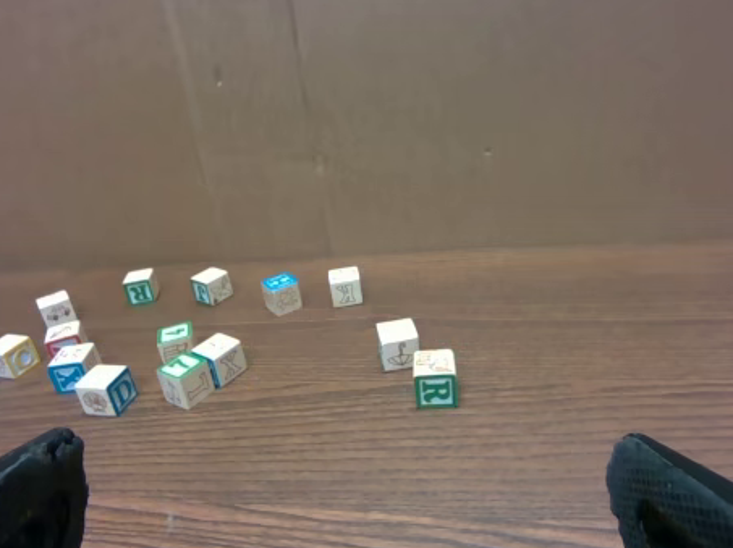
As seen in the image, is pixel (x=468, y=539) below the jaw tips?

Yes

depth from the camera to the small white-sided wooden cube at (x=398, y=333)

41.9 cm

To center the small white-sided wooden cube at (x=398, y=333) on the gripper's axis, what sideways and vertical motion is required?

Right: 3.0 cm, then down: 15.2 cm

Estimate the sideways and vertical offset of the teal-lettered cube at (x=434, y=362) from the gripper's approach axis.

Right: 5.2 cm, then down: 14.9 cm

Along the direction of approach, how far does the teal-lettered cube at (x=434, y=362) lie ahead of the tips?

24.3 cm

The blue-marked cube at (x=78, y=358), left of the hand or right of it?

Left

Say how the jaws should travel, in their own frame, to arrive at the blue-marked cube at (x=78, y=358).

Left: 24.6 cm, then down: 19.0 cm, then forward: 30.6 cm

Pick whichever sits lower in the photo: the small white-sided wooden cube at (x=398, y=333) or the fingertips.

The fingertips

